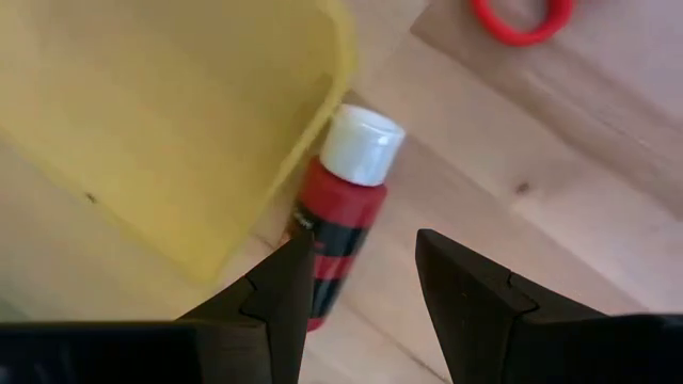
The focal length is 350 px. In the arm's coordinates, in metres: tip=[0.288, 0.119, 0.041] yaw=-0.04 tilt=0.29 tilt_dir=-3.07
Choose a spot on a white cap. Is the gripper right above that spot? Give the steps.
White cap: at (364, 140)
Spot straight below the gripper: (396, 189)
Gap right in the picture ≈ -0.010 m
Gap up in the picture ≈ 0.027 m
Picture right, in the arm's axes = (cos(yaw), sin(yaw)) = (cos(-0.04), sin(-0.04)) = (0.999, -0.040)
Picture up, in the arm's axes = (-sin(yaw), cos(yaw)) = (0.040, 0.999)
Move = gap right × picture right + gap up × picture up = -0.010 × (0.999, -0.040) + 0.027 × (0.040, 0.999) = (-0.009, 0.027) m
Goal = tip + move = (0.288, 0.119) + (-0.009, 0.027) = (0.279, 0.146) m
Distance to move = √((-0.009)² + 0.027²) = 0.028 m
Lined up (within 0.02 m)? 0.028 ≥ 0.02, so no
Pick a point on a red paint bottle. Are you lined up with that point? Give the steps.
Red paint bottle: at (343, 193)
Spot straight below the gripper: (396, 189)
Gap right in the picture ≈ -0.017 m
Gap up in the picture ≈ 0.006 m
Picture right, in the arm's axes = (cos(yaw), sin(yaw)) = (cos(-0.04), sin(-0.04)) = (0.999, -0.040)
Picture up, in the arm's axes = (-sin(yaw), cos(yaw)) = (0.040, 0.999)
Move = gap right × picture right + gap up × picture up = -0.017 × (0.999, -0.040) + 0.006 × (0.040, 0.999) = (-0.017, 0.007) m
Goal = tip + move = (0.288, 0.119) + (-0.017, 0.007) = (0.271, 0.126) m
Distance to move = √((-0.017)² + 0.007²) = 0.018 m
Lined up (within 0.02 m)? 0.018 < 0.02, so yes
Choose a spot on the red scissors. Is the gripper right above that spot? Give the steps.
Red scissors: at (520, 38)
Spot straight below the gripper: (396, 189)
Gap right in the picture ≈ 0.040 m
Gap up in the picture ≈ 0.063 m
Picture right, in the arm's axes = (cos(yaw), sin(yaw)) = (cos(-0.04), sin(-0.04)) = (0.999, -0.040)
Picture up, in the arm's axes = (-sin(yaw), cos(yaw)) = (0.040, 0.999)
Move = gap right × picture right + gap up × picture up = 0.040 × (0.999, -0.040) + 0.063 × (0.040, 0.999) = (0.042, 0.061) m
Goal = tip + move = (0.288, 0.119) + (0.042, 0.061) = (0.330, 0.180) m
Distance to move = √(0.042² + 0.061²) = 0.074 m
Lined up (within 0.02 m)? 0.074 ≥ 0.02, so no
